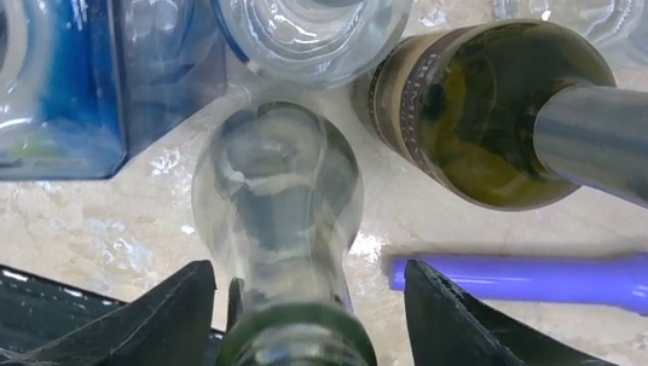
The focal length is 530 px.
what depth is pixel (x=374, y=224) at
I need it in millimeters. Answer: Approximately 401 millimeters.
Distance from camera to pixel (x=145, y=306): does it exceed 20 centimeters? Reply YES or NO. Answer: NO.
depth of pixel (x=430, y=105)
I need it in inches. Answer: It's roughly 8.2 inches from the lens.
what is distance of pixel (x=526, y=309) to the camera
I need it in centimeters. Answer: Around 43.1 centimeters.
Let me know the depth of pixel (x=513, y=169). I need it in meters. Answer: Its depth is about 0.186 meters.
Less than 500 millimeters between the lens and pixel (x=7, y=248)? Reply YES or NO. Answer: YES.
